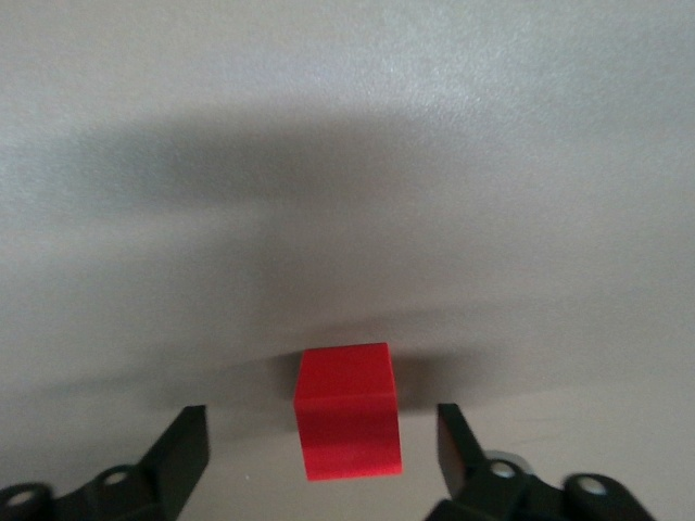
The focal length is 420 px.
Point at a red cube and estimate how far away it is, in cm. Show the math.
Pixel: (345, 407)
Edge pixels: (340, 348), (352, 476)
Apparent span = √((352 - 340)² + (476 - 348)²) = 129 px
Actual span ≈ 4.7 cm
Distance from the camera = focal length × actual span / apparent span = 420 × 4.7 / 129 = 15.3 cm
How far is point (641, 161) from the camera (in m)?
0.149
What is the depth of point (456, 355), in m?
0.174
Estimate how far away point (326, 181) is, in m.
0.152
